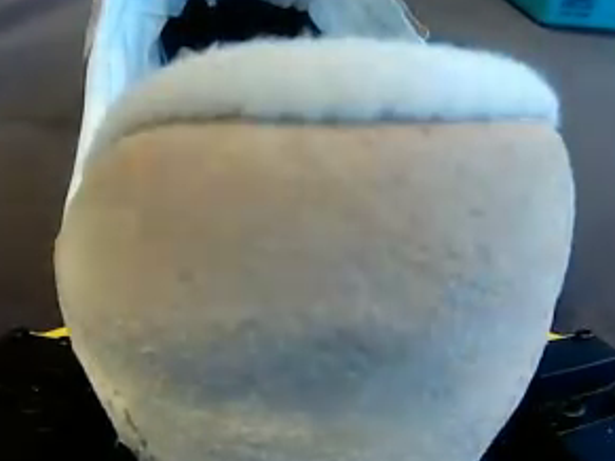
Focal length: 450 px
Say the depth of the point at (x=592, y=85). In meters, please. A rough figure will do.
0.26
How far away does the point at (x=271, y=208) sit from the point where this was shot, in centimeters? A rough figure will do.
5
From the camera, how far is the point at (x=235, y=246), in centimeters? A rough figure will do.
5
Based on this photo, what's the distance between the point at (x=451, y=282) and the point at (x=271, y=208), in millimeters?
22
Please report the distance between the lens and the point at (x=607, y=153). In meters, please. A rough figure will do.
0.21
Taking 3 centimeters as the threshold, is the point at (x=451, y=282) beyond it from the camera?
Yep.
